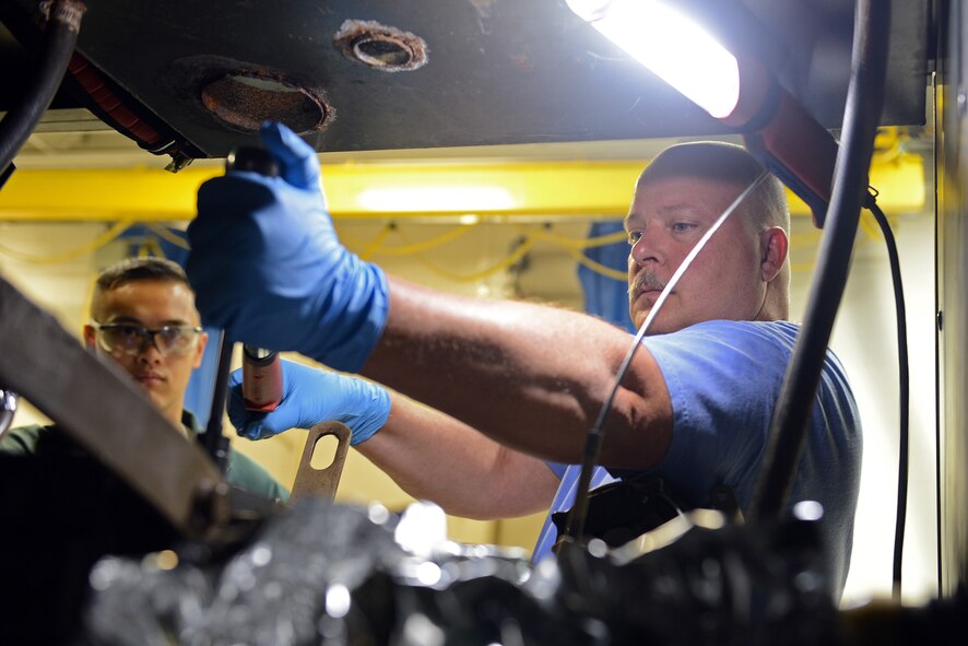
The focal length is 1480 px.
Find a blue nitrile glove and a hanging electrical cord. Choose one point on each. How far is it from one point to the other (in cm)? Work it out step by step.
Blue nitrile glove: pixel (282, 262), depth: about 131.9 cm
Hanging electrical cord: pixel (900, 389), depth: about 162.8 cm
Gap in the image plane: about 65.3 cm
Depth gap = 162.8 - 131.9 = 30.9 cm
Straight-line distance = sqrt(gap in the image plane^2 + depth gap^2) = sqrt(65.3^2 + 30.9^2) = 72.2 cm
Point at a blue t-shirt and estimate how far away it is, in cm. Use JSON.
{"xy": [740, 429], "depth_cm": 167.1}
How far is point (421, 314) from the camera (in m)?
1.39
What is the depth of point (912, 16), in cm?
159.6
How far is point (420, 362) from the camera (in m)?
1.39
